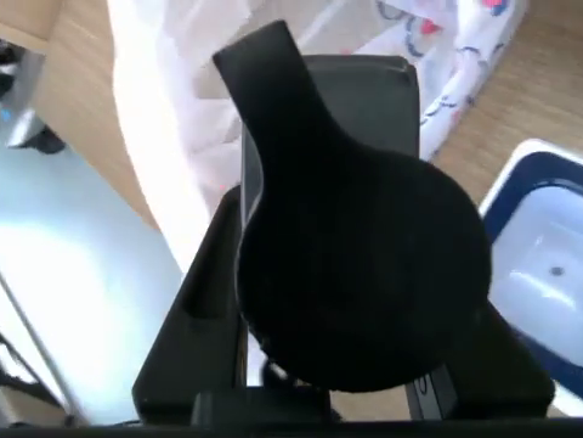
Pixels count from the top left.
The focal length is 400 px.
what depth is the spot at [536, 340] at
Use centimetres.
18.2 centimetres

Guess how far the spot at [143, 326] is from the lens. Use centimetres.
146.4 centimetres

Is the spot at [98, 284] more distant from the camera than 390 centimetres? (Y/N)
N

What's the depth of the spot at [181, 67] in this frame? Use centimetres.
26.5 centimetres

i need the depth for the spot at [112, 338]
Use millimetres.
1544 millimetres

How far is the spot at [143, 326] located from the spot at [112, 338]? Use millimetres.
192 millimetres

